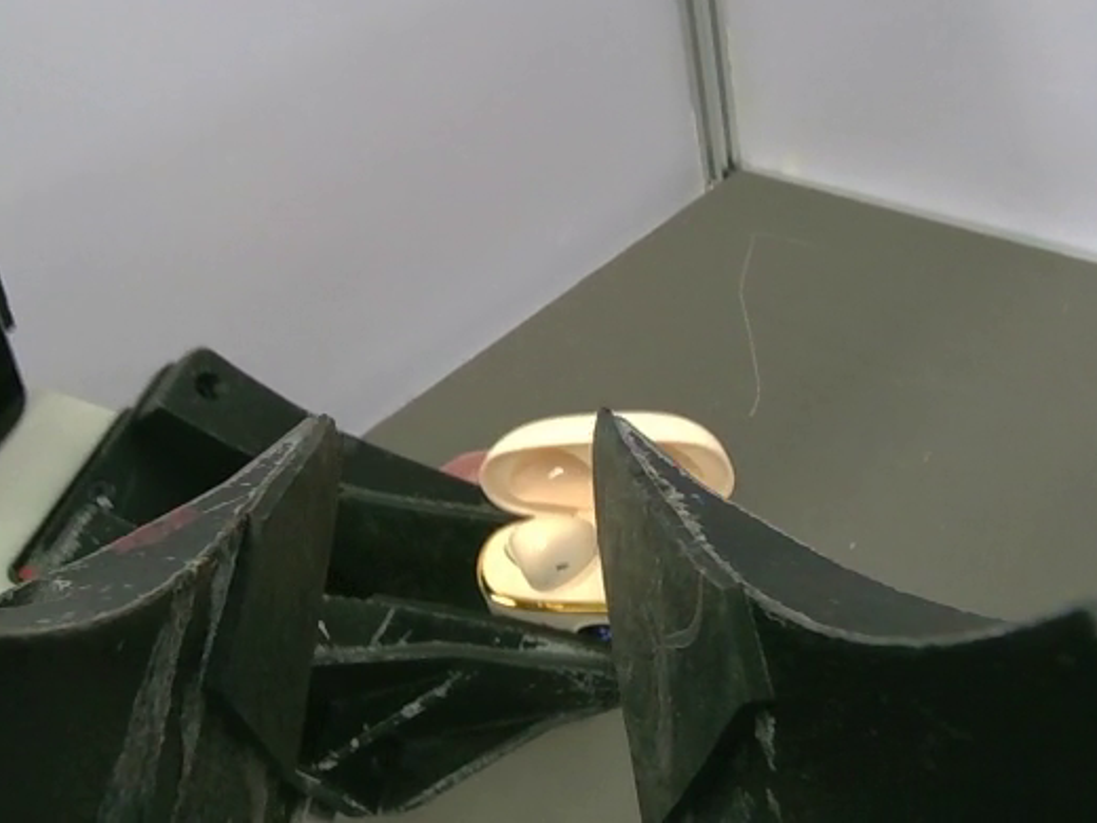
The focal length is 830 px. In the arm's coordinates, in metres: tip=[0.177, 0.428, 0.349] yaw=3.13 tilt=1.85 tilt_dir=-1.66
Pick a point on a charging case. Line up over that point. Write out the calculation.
Charging case: pixel (536, 469)
Going straight down, the gripper lands at: (513, 567)
Offset right in the picture ≈ 0.007 m
Offset up in the picture ≈ 0.020 m
Picture right, in the arm's axes = (cos(yaw), sin(yaw)) = (cos(3.13), sin(3.13)) = (-1.000, 0.012)
Picture up, in the arm's axes = (-sin(yaw), cos(yaw)) = (-0.012, -1.000)
Move = offset right × picture right + offset up × picture up = 0.007 × (-1.000, 0.012) + 0.020 × (-0.012, -1.000) = (-0.007, -0.020) m
Target = tip + move = (0.177, 0.428) + (-0.007, -0.020) = (0.170, 0.408) m
Length of the move = √((-0.007)² + (-0.020)²) = 0.021 m
Lined up before moving (within 0.02 m)? 0.021 ≥ 0.02, so no
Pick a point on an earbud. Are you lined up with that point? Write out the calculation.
Earbud: pixel (551, 547)
Going straight down, the gripper lands at: (513, 567)
Offset right in the picture ≈ 0.008 m
Offset up in the picture ≈ 0.002 m
Picture right, in the arm's axes = (cos(yaw), sin(yaw)) = (cos(3.13), sin(3.13)) = (-1.000, 0.012)
Picture up, in the arm's axes = (-sin(yaw), cos(yaw)) = (-0.012, -1.000)
Move = offset right × picture right + offset up × picture up = 0.008 × (-1.000, 0.012) + 0.002 × (-0.012, -1.000) = (-0.008, -0.002) m
Target = tip + move = (0.177, 0.428) + (-0.008, -0.002) = (0.169, 0.426) m
Length of the move = √((-0.008)² + (-0.002)²) = 0.008 m
Lined up (within 0.02 m)? 0.008 < 0.02, so yes
